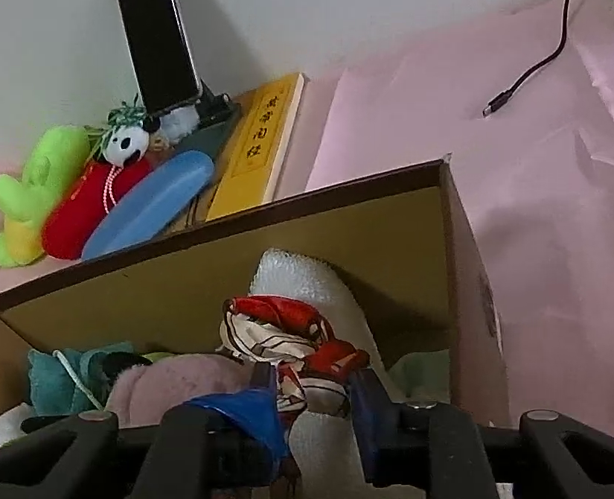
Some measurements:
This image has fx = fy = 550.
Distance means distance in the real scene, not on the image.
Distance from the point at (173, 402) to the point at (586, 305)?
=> 7.9 inches
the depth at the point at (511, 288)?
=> 11.2 inches
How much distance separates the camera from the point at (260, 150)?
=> 19.3 inches
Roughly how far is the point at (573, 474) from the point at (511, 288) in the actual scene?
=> 9.1 inches
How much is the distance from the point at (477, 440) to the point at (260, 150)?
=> 17.0 inches
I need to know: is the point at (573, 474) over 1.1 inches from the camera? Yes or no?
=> yes
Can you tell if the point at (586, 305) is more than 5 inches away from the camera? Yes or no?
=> yes
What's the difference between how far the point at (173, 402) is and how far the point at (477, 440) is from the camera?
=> 4.9 inches
